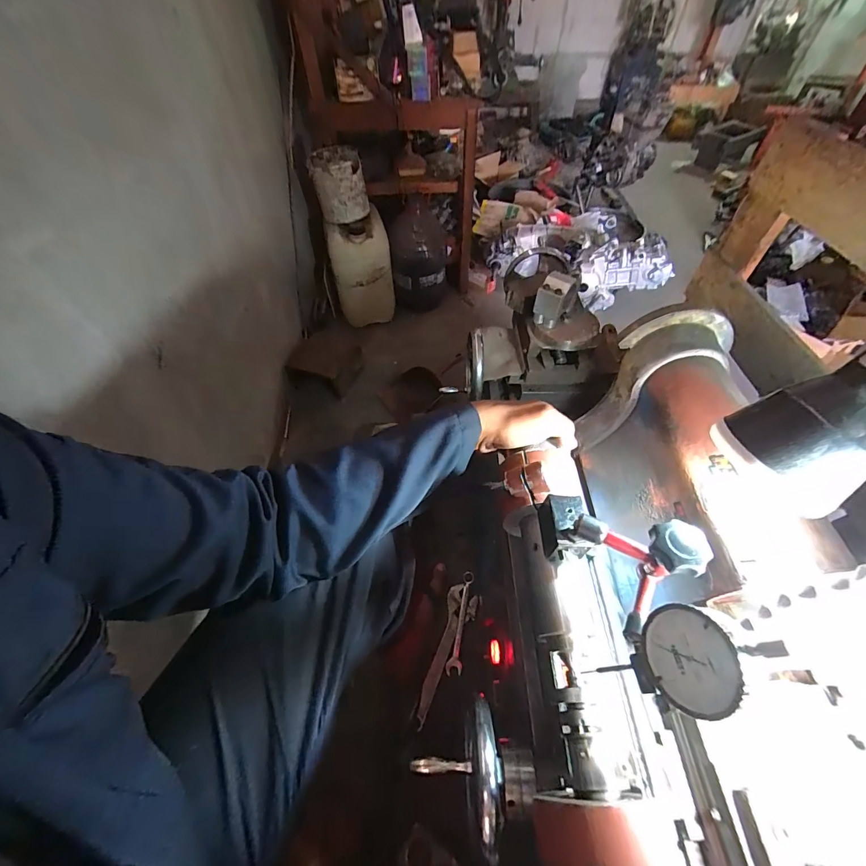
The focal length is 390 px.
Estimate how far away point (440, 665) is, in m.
0.815
